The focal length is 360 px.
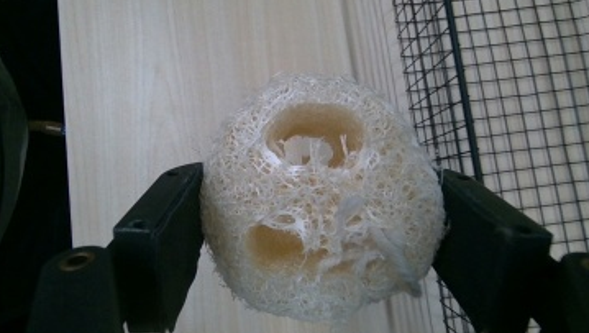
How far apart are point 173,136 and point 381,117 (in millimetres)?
196

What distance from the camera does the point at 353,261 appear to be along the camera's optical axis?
0.259ft

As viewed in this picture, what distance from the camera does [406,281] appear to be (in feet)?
0.27

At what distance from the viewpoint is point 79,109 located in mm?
247

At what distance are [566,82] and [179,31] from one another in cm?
28.3

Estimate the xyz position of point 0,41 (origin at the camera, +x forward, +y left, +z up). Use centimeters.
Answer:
(32.6, 28.4, 12.1)

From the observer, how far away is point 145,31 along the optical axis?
25.4 centimetres

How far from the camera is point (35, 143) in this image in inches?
13.37

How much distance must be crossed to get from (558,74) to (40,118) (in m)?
0.46

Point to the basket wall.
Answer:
[455, 87]

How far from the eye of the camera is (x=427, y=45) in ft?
0.86

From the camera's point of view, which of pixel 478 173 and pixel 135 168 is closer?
pixel 478 173

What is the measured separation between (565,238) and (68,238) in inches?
15.90

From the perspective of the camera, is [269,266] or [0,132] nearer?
[269,266]

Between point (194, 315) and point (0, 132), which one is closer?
point (194, 315)

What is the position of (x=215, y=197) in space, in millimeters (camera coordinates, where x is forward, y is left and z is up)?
(84, 19, -7)

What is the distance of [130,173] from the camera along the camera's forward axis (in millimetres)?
244

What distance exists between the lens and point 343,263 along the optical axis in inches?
3.11
